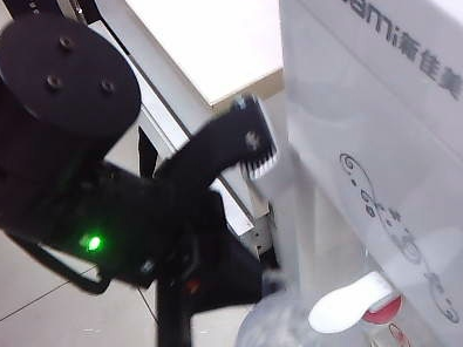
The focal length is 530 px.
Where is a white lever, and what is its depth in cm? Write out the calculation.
Position in the image: (344, 306)
Edges: (340, 288), (359, 317)
Size in the image = sqrt((359 - 340)^2 + (317 - 288)^2) = 35 px
True size: about 1.7 cm
Depth = focal length * true size / size in the image = 530 * 1.7 / 35 = 25.7 cm
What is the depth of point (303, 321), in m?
0.28
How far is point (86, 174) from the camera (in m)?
0.27
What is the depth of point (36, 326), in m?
1.15
